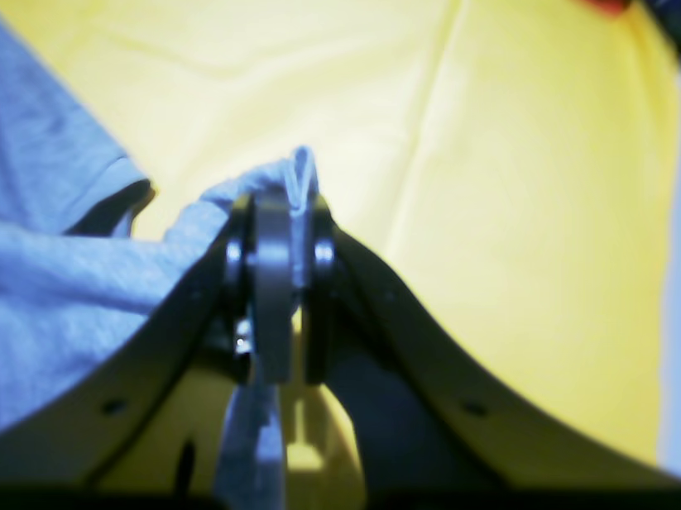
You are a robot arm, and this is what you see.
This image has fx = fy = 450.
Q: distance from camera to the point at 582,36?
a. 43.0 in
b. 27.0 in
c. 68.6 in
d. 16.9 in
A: d.
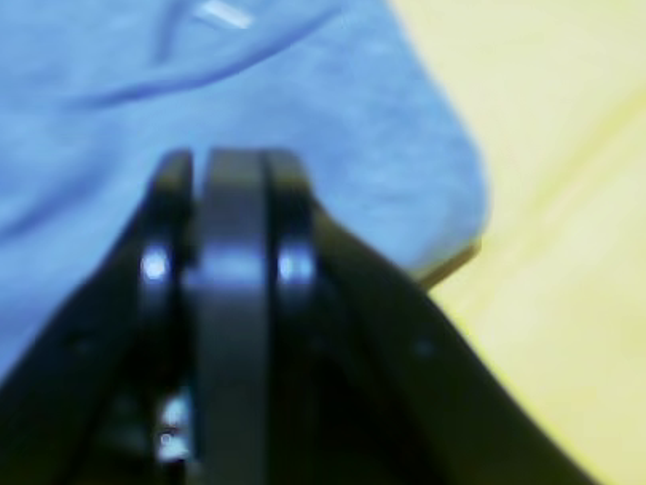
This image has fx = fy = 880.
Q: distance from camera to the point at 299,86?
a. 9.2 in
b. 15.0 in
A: a.
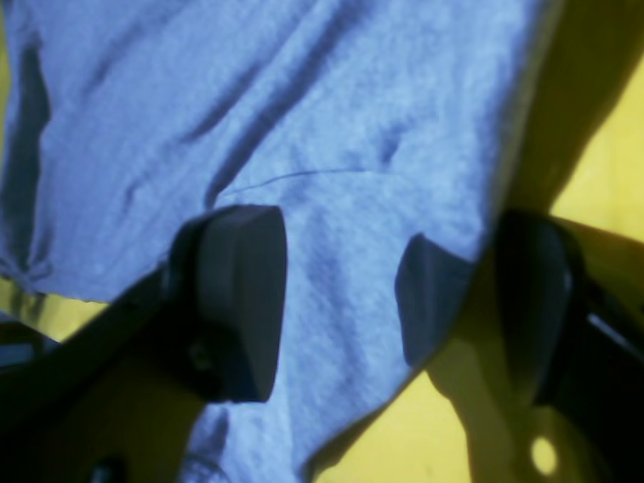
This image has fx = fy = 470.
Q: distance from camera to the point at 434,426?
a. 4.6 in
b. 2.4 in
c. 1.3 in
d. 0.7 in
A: a.
